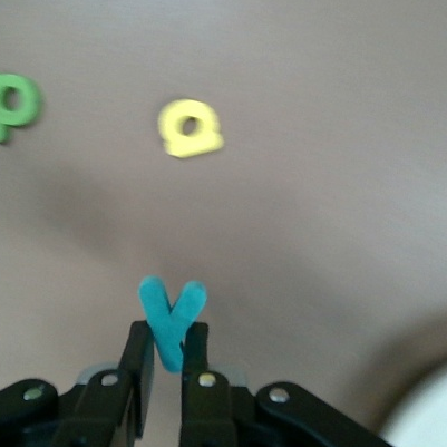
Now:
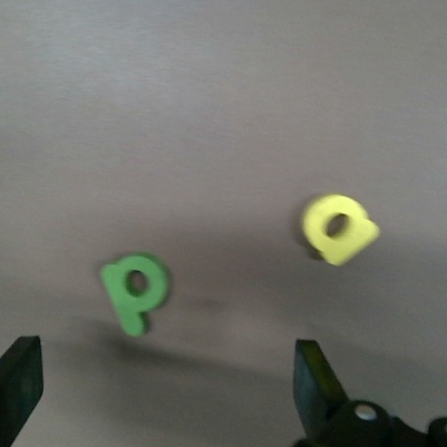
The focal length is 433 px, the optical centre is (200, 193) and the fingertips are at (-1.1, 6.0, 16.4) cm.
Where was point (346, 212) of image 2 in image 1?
[199, 118]
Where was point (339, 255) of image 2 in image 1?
[181, 150]
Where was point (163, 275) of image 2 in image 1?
[35, 102]
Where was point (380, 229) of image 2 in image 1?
[222, 142]
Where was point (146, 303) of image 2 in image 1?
[12, 118]
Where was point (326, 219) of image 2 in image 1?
[181, 118]
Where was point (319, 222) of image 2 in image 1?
[175, 119]
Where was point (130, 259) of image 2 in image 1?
[13, 77]
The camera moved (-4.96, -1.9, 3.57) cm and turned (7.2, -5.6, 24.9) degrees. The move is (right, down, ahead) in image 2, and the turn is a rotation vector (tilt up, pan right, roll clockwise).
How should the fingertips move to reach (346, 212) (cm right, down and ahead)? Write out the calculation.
Same point in image 1: (199, 118)
Lens distortion: small
Without the rotation = (199, 118) rotated by (-7.2, 5.6, -24.9) degrees = (220, 170)
Parallax in x = 220 - 346 = -126 px
Pixels from centre = 220 - 200 = 20 px
Depth = (focal length · move right - pixels from centre · move ahead) / parallax = (433 · (-4.96) - 20 · 3.57) / (-126) = (-2147.68 - 71.4) / (-126) = -2219.08 / (-126) = 17.6 cm
Right of the camera = (x - centre x) · depth / focal length = (346 - 200) · 17.6 / 433 = 5.9 cm
Down from the camera = (y - centre y) · depth / focal length = (212 - 193) · 17.6 / 433 = 0.8 cm
Offset = (right, down, depth) - fingertips = (5.9, 0.8, 17.6) - (-1.1, 6.0, 16.4) = (7.0, -5.2, 1.2) cm
Between the fingers? no
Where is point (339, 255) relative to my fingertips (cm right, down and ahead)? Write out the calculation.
Same point in image 1: (181, 150)
Lens distortion: small
Without the rotation = (181, 150) rotated by (-7.2, 5.6, -24.9) degrees = (217, 206)
Parallax in x = 217 - 339 = -122 px
Pixels from centre = 217 - 200 = 17 px
Depth = (focal length · move right - pixels from centre · move ahead) / parallax = (433 · (-4.96) - 17 · 3.57) / (-122) = (-2147.68 - 60.69) / (-122) = -2208.37 / (-122) = 18.1 cm
Right of the camera = (x - centre x) · depth / focal length = (339 - 200) · 18.1 / 433 = 5.8 cm
Down from the camera = (y - centre y) · depth / focal length = (255 - 193) · 18.1 / 433 = 2.6 cm
Offset = (right, down, depth) - fingertips = (5.8, 2.6, 18.1) - (-1.1, 6.0, 16.4) = (6.9, -3.4, 1.7) cm
Between the fingers? no
